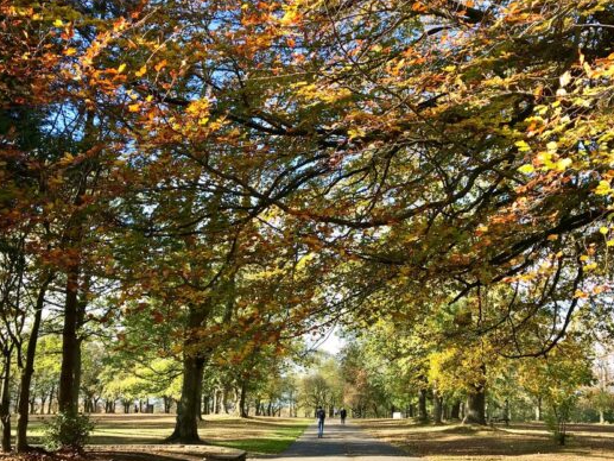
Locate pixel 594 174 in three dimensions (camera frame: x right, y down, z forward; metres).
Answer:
(2.89, -0.57, 5.94)

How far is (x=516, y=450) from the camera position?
1971cm

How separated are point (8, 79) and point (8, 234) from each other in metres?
2.67

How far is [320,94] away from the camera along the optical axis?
5.92m

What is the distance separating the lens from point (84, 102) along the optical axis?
249 inches

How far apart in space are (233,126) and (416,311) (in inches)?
174

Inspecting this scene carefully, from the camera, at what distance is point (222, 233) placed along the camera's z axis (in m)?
7.76

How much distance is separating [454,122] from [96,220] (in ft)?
14.9

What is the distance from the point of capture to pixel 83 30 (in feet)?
26.7

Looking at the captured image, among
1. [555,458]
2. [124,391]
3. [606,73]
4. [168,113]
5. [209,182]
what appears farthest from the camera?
[124,391]

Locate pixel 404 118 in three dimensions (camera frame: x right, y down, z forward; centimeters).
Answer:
(98, -112, 596)

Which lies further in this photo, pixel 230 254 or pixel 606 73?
pixel 230 254

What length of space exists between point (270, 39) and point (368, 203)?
3053 millimetres

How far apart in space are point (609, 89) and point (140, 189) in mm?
4905

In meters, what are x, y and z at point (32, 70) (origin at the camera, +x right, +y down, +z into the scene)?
(-3.02, -1.76, 6.69)

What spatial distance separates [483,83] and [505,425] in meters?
38.0

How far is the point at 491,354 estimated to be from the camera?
11322mm

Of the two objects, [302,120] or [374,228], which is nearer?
[302,120]

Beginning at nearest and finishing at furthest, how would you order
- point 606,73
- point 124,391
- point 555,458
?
1. point 606,73
2. point 555,458
3. point 124,391

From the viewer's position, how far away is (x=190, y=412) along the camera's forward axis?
20.7 meters

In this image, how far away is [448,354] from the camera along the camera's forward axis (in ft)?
74.0

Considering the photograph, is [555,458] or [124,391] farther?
[124,391]

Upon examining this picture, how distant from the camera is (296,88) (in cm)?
668
